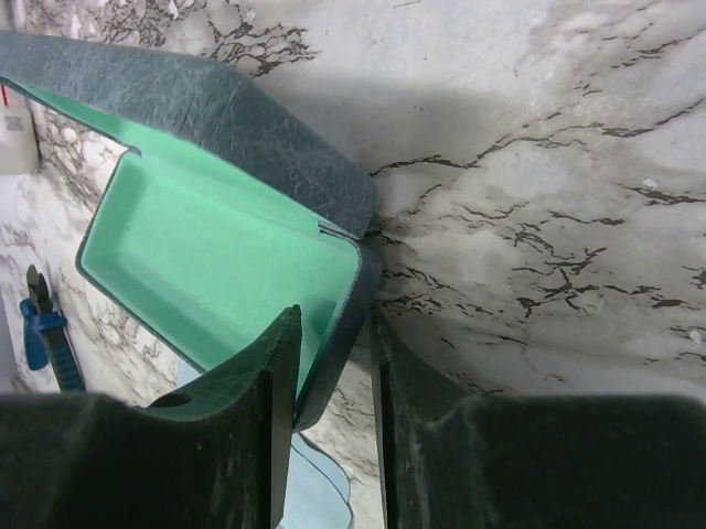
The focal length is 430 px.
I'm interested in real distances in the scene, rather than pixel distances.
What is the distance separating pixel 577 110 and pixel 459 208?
0.126ft

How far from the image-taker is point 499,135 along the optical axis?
0.11 metres

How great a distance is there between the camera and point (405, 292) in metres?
0.14

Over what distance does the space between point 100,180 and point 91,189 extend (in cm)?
1.9

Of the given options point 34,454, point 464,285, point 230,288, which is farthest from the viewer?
point 230,288

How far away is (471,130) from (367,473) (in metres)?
0.14

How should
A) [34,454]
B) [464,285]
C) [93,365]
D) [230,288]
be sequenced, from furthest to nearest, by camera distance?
1. [93,365]
2. [230,288]
3. [464,285]
4. [34,454]

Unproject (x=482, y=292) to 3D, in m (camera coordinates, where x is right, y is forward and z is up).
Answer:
(0.037, 0.125, -0.007)

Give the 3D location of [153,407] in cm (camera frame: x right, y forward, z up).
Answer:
(-3.5, 7.4, -2.4)

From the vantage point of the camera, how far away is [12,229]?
0.45m

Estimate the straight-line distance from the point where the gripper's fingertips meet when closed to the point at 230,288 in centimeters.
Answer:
5.9

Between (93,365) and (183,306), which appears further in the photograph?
(93,365)

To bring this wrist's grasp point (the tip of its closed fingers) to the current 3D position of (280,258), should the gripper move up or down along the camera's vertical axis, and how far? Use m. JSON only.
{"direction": "up", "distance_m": 0.023}

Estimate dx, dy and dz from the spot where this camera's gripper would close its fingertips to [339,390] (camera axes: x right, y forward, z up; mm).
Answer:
(-1, 25, -30)

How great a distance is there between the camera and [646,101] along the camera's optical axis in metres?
0.09

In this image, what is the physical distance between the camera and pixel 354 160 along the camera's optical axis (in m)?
0.14

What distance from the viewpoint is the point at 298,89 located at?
15.4 centimetres

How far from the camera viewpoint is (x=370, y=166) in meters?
0.14

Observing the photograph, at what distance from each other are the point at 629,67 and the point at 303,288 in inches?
4.56

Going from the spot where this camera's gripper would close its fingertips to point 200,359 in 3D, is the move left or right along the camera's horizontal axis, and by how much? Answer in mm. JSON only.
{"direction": "left", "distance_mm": 56}

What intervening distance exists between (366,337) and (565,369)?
6.8 centimetres

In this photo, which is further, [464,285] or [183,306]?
[183,306]

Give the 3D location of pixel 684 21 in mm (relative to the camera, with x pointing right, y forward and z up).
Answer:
(65, 85, 49)

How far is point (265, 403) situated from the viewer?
90mm

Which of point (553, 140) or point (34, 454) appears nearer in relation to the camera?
point (34, 454)

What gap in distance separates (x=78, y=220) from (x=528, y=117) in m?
0.33

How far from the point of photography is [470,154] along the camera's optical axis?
0.12m
